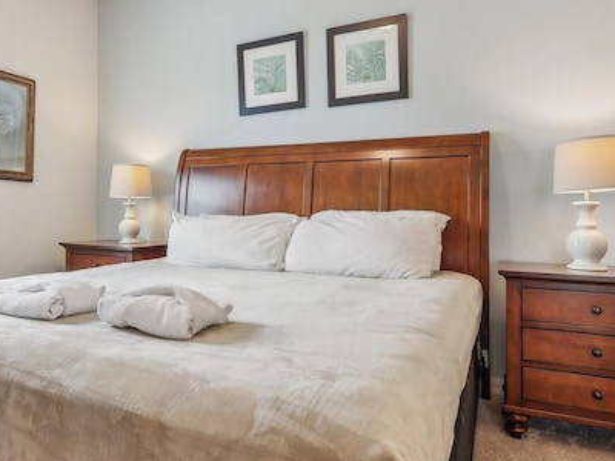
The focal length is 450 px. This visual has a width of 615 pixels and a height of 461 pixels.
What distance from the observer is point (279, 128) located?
10.3 feet

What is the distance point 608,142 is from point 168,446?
2.18 m

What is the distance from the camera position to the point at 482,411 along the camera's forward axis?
8.03 ft

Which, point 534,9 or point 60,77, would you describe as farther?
point 60,77

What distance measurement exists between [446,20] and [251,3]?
4.56 ft

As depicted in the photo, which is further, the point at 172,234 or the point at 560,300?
the point at 172,234

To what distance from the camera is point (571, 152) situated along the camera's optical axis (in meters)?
2.15

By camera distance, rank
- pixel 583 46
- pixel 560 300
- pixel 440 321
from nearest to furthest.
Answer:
1. pixel 440 321
2. pixel 560 300
3. pixel 583 46

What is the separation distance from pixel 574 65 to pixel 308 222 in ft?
5.40

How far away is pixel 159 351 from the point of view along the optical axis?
102 cm

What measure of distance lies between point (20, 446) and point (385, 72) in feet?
8.63

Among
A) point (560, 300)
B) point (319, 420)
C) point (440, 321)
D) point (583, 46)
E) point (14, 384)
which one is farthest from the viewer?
point (583, 46)

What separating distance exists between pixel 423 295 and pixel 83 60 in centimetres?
348

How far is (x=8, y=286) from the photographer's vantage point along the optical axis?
173cm

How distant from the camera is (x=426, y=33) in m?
2.74

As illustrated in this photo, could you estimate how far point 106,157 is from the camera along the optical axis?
380 centimetres

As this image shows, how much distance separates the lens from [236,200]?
3076 mm

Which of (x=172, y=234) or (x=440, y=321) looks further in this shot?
(x=172, y=234)

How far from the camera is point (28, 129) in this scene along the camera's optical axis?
3206 mm

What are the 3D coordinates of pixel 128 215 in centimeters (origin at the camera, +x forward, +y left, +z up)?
(333, 138, 11)

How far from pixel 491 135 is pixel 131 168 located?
246cm

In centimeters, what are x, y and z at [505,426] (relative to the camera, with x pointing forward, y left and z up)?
(223, -93, -93)

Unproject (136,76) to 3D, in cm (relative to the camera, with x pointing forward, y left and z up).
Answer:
(362, 145, 130)
